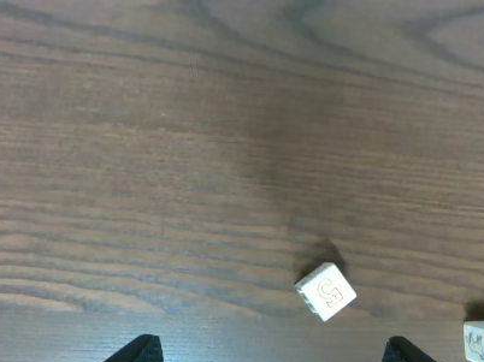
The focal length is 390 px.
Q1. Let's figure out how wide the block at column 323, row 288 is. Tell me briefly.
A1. 3.3 centimetres or so.

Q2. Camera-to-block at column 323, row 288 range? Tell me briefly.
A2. 27.9 centimetres.

